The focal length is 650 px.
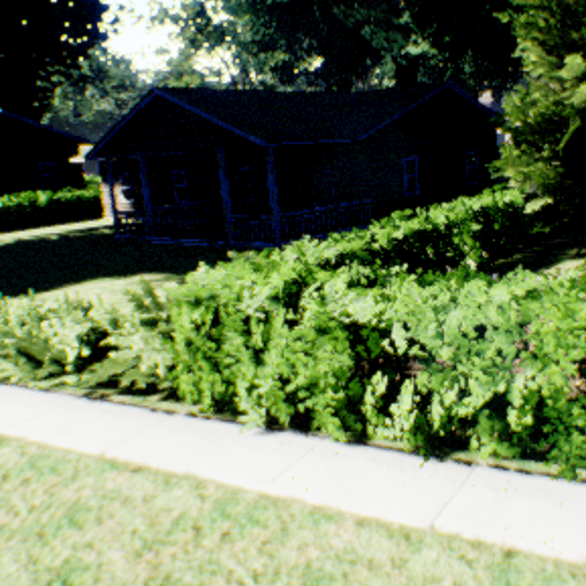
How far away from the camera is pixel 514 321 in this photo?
228 inches

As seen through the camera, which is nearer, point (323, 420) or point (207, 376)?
point (323, 420)

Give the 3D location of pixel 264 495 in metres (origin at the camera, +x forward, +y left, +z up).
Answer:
(6.36, 0.19, -1.85)

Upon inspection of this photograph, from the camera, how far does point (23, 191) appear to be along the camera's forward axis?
1697 inches

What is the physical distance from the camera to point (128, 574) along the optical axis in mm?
5538

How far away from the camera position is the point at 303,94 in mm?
28430

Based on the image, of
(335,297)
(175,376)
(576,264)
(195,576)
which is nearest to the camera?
(195,576)

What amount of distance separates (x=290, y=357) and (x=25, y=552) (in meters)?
2.83

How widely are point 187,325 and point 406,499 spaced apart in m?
3.47

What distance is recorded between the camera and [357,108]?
27558 millimetres

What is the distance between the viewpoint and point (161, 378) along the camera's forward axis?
30.5ft

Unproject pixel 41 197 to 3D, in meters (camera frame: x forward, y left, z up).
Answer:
(40.05, 13.80, 5.66)

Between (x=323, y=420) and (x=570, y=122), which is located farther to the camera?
(x=570, y=122)

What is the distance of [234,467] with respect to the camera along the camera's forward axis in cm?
704

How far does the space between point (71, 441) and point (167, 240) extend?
18.7 m

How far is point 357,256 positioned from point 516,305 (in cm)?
463

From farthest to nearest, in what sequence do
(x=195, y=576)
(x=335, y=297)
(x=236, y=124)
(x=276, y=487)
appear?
1. (x=236, y=124)
2. (x=335, y=297)
3. (x=276, y=487)
4. (x=195, y=576)

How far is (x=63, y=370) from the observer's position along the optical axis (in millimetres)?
10726

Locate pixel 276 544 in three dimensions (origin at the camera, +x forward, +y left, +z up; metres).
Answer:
(5.57, 0.07, -2.01)

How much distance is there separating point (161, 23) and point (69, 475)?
215 feet

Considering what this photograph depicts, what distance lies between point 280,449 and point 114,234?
26519mm

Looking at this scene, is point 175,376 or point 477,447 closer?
point 477,447

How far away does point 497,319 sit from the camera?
19.3 feet
